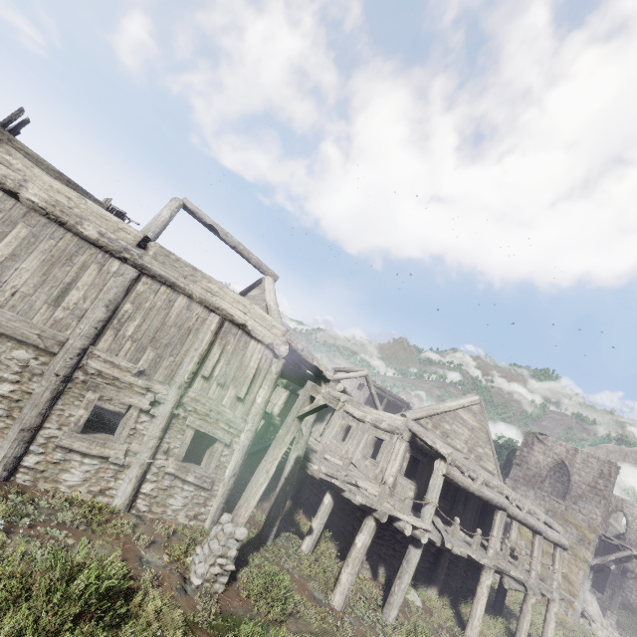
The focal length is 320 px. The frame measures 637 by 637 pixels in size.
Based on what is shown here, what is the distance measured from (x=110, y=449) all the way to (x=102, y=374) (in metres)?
1.75

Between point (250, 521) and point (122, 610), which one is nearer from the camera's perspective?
point (122, 610)

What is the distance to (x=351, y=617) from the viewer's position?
8.71 m

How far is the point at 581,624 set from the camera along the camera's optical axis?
2244 cm

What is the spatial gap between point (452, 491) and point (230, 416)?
38.2ft

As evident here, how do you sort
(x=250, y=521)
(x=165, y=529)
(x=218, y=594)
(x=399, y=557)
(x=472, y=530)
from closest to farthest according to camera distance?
1. (x=218, y=594)
2. (x=165, y=529)
3. (x=250, y=521)
4. (x=399, y=557)
5. (x=472, y=530)

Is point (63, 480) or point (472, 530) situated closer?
point (63, 480)

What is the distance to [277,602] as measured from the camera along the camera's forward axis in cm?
711

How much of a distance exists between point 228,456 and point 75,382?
429 cm

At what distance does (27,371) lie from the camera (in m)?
6.62

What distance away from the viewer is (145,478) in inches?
310

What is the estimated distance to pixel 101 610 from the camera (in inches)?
182

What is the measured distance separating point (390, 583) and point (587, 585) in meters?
21.9

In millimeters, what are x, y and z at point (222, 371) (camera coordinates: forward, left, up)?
(8969, 2705, -1499)

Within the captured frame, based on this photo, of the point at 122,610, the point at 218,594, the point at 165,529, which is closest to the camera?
the point at 122,610

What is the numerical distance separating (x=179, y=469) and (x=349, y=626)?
5.85 m

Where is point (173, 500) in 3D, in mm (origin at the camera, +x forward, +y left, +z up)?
(8242, 3748, -4701)

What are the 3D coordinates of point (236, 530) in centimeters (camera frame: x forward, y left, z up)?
(706, 182, -471)

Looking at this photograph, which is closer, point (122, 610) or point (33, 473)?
point (122, 610)

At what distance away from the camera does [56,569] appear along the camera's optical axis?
461cm

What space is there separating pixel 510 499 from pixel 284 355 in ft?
38.1

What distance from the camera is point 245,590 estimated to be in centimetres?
717

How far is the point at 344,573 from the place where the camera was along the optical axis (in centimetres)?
904
